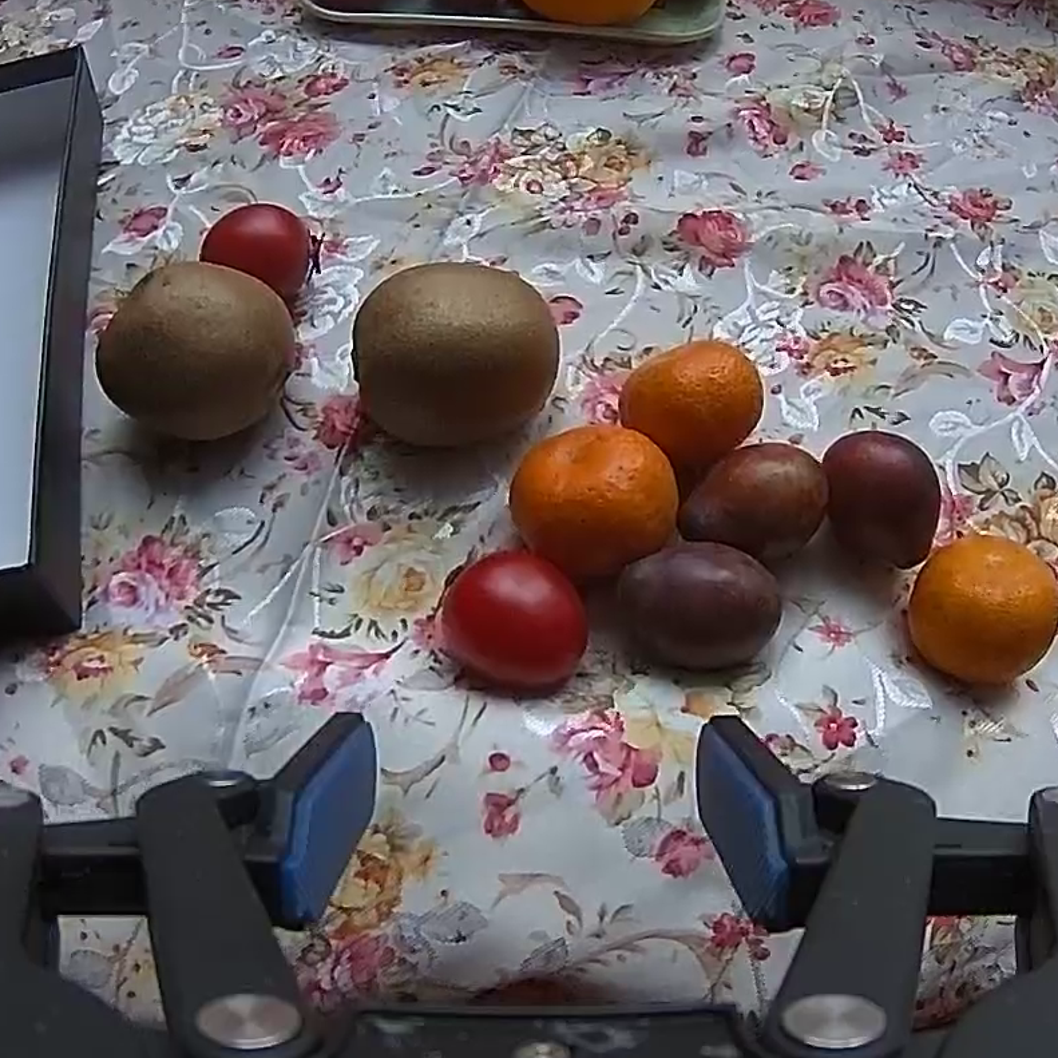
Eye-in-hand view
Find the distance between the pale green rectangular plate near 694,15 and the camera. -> approximately 398 millimetres
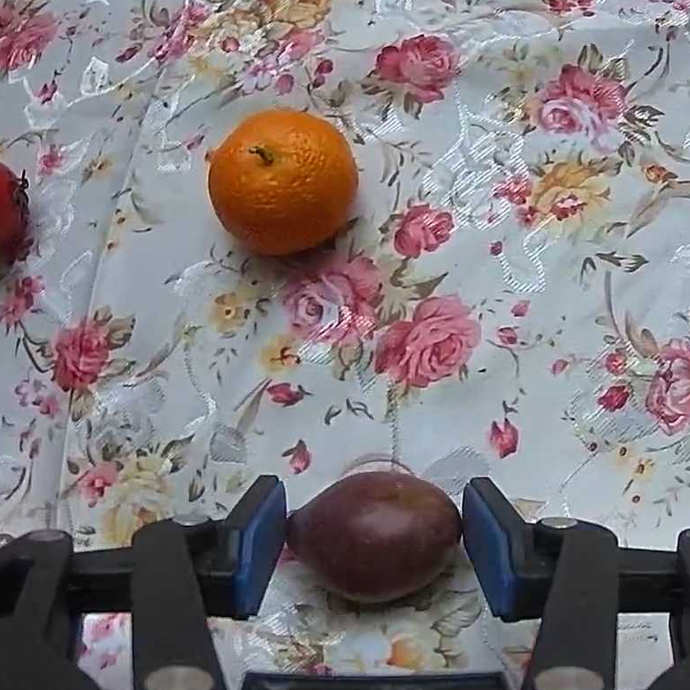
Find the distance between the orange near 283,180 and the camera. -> approximately 163 millimetres
